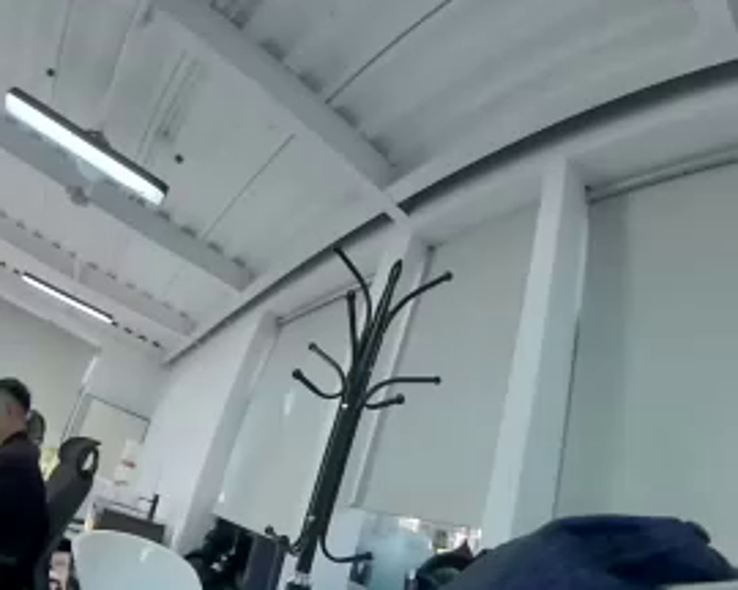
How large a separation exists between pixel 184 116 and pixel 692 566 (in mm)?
3046

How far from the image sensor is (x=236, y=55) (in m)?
1.980

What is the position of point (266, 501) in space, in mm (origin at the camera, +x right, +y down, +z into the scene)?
(-665, 1192, 2308)

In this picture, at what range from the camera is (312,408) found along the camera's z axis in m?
2.430

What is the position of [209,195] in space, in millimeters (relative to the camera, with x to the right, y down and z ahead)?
(-1187, -756, 3190)

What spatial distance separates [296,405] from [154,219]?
2.135m

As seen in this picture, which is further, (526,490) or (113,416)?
(113,416)

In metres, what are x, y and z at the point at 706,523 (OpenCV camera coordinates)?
(0.801, 0.524, 0.667)

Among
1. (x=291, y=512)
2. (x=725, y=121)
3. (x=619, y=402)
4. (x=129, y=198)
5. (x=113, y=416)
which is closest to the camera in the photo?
(x=619, y=402)

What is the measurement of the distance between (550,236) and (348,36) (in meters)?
1.315

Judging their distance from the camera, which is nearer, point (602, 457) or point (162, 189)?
point (602, 457)

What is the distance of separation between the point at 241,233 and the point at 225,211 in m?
0.245

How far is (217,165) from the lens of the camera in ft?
9.447

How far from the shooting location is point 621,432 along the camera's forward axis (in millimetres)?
985

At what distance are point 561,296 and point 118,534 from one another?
2.787 meters

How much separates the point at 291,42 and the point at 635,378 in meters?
2.105

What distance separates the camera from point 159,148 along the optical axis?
9.498 ft

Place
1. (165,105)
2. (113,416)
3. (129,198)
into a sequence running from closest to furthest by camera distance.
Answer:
(165,105)
(129,198)
(113,416)

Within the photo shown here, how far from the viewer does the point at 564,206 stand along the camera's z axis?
1.469 meters

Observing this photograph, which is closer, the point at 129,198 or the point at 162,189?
the point at 162,189

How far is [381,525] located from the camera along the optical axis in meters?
1.750

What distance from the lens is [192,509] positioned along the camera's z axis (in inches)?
110.80

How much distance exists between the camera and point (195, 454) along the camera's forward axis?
10.476ft
